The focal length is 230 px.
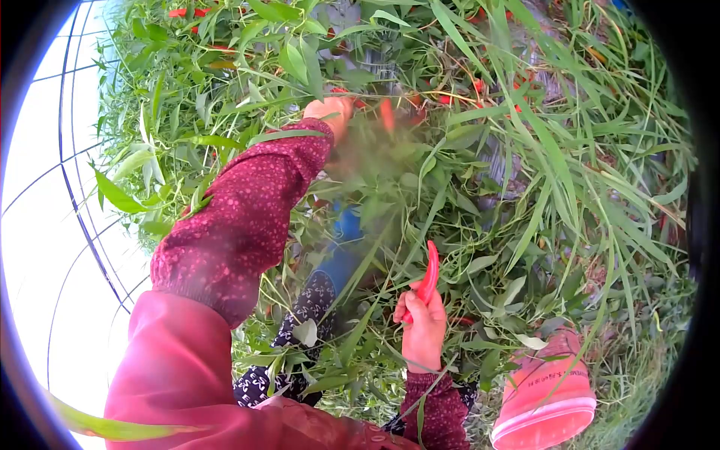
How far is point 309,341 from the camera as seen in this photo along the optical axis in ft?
1.07

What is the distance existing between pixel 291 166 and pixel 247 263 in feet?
0.45

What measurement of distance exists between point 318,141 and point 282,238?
0.14 metres

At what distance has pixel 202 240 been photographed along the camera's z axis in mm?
168

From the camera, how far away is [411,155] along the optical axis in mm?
327

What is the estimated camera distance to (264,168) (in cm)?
24.3

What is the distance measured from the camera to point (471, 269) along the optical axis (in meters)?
0.40

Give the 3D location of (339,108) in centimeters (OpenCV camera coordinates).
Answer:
(-2.2, -17.6, 32.4)

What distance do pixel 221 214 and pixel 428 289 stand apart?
283 millimetres

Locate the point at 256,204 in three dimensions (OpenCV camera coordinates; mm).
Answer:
(-101, -20, 226)

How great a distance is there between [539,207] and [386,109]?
0.27 meters

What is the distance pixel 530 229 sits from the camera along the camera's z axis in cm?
20.7

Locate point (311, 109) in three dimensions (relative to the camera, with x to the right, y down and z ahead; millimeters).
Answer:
(-68, -182, 332)

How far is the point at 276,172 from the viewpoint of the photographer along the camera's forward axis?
250mm

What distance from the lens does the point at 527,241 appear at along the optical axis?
210 millimetres

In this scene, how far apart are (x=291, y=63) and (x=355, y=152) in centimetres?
25.3

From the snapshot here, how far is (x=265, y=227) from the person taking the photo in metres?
0.23
